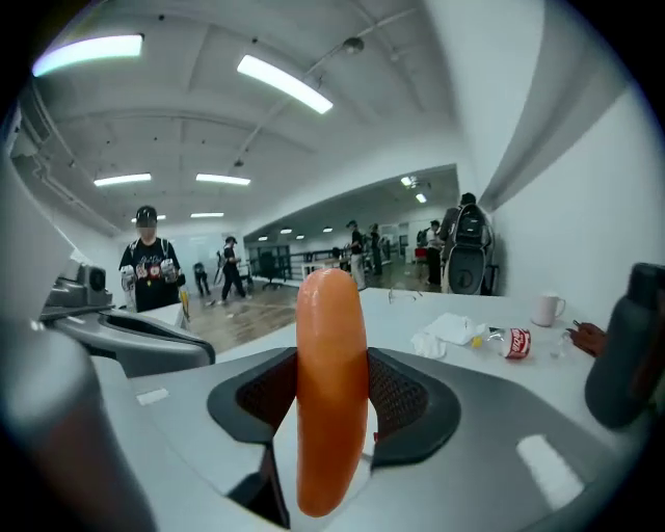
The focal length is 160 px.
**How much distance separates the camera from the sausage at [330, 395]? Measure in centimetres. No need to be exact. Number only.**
9

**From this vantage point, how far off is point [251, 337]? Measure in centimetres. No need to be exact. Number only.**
188

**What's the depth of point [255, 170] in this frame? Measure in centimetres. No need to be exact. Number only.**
338

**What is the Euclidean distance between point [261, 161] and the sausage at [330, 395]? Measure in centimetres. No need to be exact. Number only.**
429

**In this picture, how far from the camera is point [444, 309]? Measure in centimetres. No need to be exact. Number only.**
49

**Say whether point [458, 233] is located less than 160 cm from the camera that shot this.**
yes

